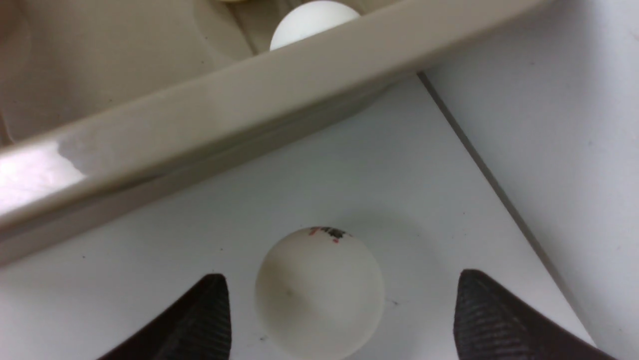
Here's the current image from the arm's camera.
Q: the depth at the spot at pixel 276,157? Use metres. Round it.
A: 0.17 m.
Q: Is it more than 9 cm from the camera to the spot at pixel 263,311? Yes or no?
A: Yes.
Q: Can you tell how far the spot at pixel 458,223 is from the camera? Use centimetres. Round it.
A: 17 cm.
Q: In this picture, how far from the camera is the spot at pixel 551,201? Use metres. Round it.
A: 0.17 m.
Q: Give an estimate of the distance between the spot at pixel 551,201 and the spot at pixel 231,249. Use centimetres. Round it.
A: 12 cm.
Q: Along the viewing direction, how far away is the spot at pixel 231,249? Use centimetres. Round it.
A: 16 cm.
